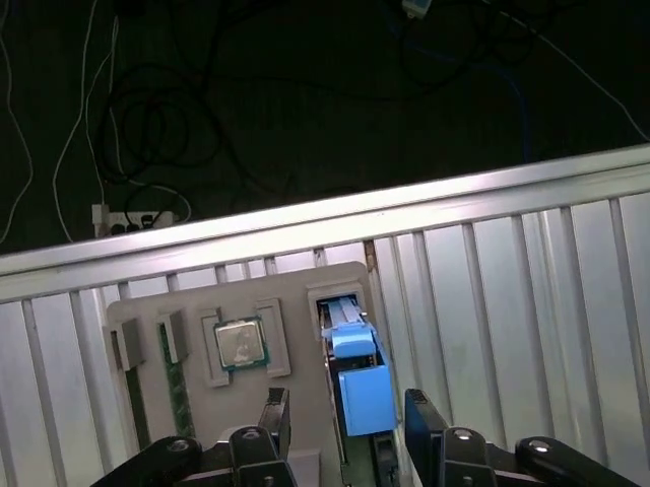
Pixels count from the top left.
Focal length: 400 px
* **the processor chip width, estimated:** 3.6 cm.
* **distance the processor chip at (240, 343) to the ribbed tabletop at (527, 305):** 22.9 cm.
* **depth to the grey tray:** 31.2 cm.
